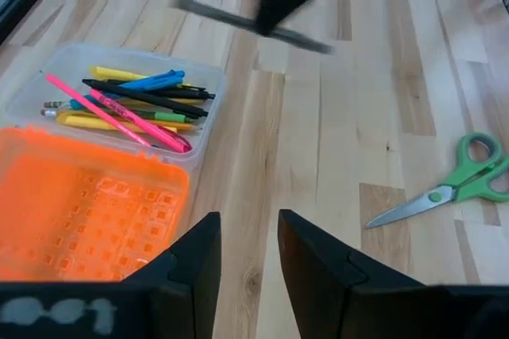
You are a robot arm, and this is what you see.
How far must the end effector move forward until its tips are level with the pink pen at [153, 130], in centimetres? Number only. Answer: 21.9
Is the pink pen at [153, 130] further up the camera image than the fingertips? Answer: yes
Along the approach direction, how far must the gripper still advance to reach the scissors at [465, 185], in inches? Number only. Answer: 7.3
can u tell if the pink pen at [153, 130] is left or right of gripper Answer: left
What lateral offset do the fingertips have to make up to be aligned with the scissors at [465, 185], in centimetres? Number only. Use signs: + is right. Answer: 23.0
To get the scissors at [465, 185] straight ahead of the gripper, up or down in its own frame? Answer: down
